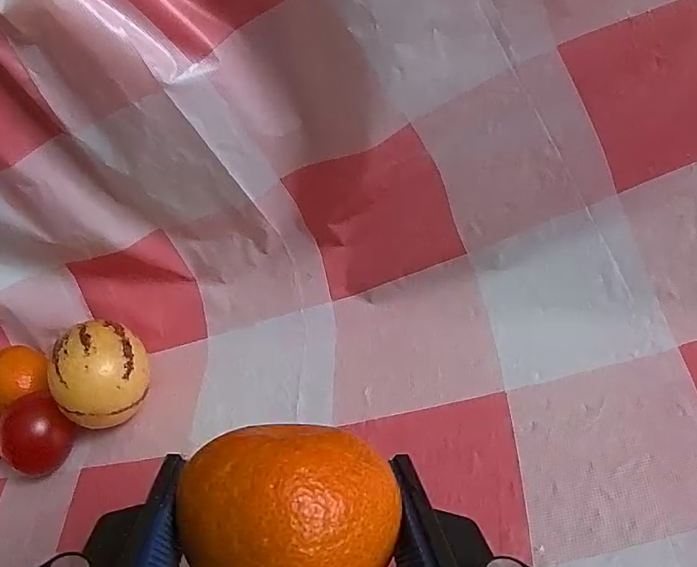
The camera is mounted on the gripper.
- nearer to lens (the large orange near (293, 521) / the point at (476, 61)): the large orange near (293, 521)
- striped fruit position in the image: (98, 375)
- true distance the point at (453, 23) to the point at (160, 194): 119 mm
- farther from lens, the point at (296, 39) or the point at (190, 475): the point at (296, 39)
